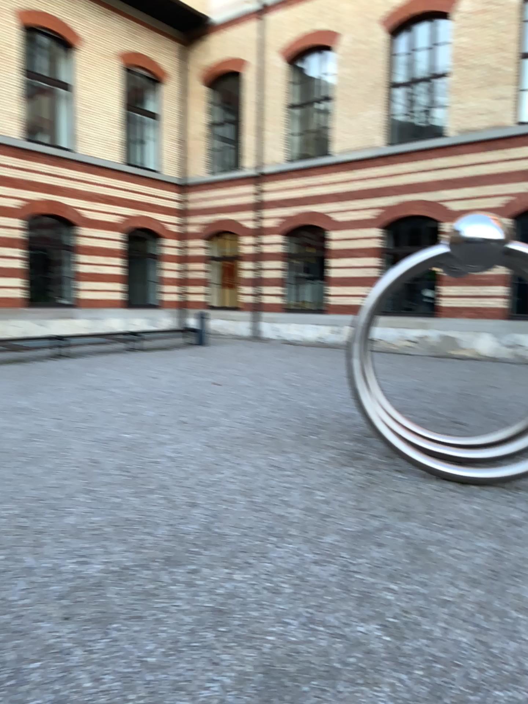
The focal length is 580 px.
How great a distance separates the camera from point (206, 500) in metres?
4.22

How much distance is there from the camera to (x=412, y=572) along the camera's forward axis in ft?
10.6

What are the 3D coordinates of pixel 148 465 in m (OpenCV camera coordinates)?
(-0.97, 1.02, 4.94)

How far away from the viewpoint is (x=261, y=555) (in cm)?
338

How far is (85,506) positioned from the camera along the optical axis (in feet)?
13.3

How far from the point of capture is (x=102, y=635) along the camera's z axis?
2.60 m

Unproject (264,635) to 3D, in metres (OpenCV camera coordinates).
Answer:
(0.01, 1.32, 2.64)

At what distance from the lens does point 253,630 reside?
8.76 feet

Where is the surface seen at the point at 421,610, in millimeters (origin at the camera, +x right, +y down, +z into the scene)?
(774, 1305, 2848)

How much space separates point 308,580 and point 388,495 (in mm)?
1527

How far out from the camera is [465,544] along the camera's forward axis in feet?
11.8

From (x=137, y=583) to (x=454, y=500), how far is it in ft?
8.09

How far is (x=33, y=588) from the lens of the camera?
297 centimetres

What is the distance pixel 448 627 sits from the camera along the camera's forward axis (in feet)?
8.91
